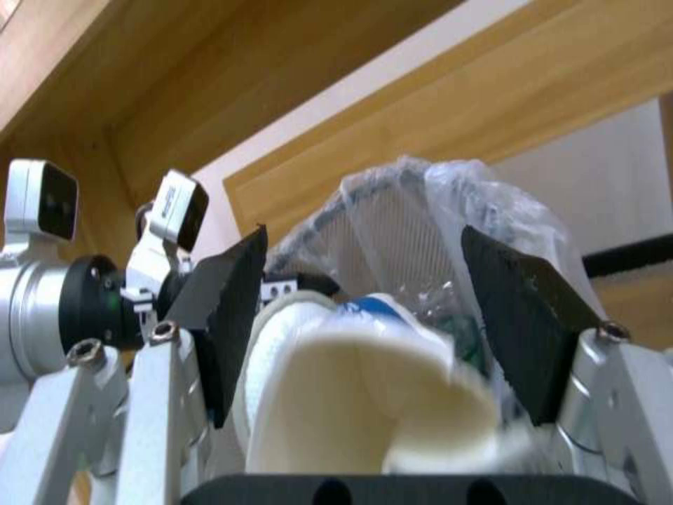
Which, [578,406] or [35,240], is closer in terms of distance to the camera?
[578,406]

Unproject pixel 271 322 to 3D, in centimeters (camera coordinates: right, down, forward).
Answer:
(-4.1, 3.3, 21.2)

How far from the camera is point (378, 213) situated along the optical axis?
0.221 metres

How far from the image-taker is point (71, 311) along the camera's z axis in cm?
21.2

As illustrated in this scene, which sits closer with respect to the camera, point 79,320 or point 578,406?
point 578,406

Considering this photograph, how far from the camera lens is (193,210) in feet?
0.797

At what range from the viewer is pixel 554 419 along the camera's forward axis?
0.095 meters

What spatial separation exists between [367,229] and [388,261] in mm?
22

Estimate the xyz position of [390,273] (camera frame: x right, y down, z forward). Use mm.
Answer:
(36, 11, 231)

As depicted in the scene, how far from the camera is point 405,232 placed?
220 mm

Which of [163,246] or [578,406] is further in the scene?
[163,246]

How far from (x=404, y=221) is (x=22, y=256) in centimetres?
25.0

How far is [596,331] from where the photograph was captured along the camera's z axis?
85 mm

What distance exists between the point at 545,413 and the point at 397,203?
13.5 cm

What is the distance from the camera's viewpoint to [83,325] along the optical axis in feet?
0.695

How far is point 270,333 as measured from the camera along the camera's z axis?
210 millimetres

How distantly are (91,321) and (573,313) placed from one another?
25.2 cm

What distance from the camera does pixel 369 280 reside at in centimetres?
23.8

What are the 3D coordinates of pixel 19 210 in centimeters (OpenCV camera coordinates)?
(-21.2, -2.0, 22.4)

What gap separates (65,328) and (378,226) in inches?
7.99

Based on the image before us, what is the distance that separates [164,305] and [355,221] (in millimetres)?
130
